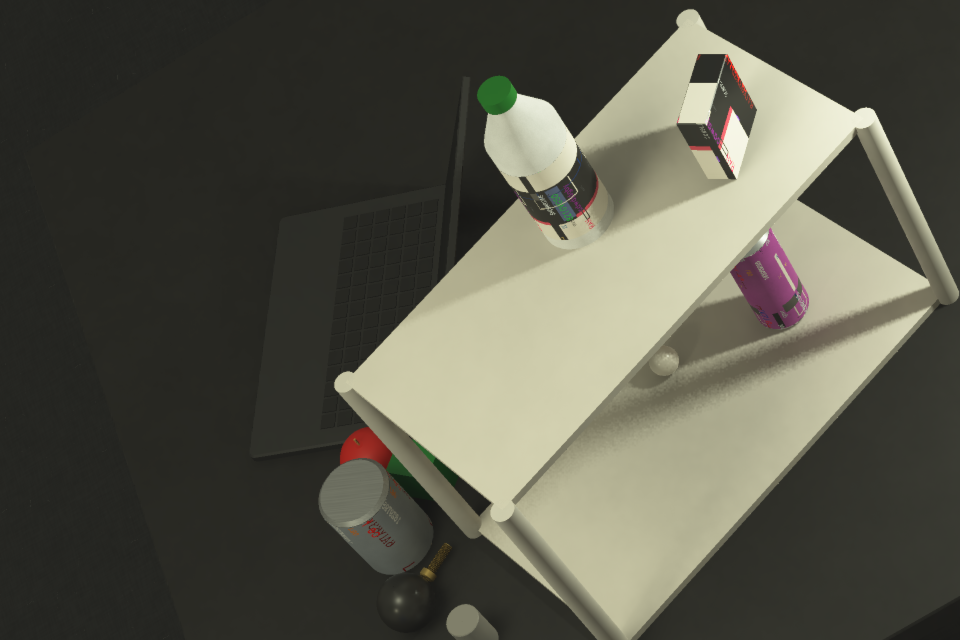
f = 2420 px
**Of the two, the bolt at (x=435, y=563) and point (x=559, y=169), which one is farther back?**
The bolt at (x=435, y=563).

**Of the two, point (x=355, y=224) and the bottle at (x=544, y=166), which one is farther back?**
Point (x=355, y=224).

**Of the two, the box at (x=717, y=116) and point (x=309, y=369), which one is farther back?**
Point (x=309, y=369).

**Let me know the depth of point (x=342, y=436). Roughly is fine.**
Roughly 2.4 meters.

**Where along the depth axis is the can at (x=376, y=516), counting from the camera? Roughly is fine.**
Roughly 2.3 meters.

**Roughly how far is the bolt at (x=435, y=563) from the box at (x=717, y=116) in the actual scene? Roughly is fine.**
Roughly 0.6 meters.

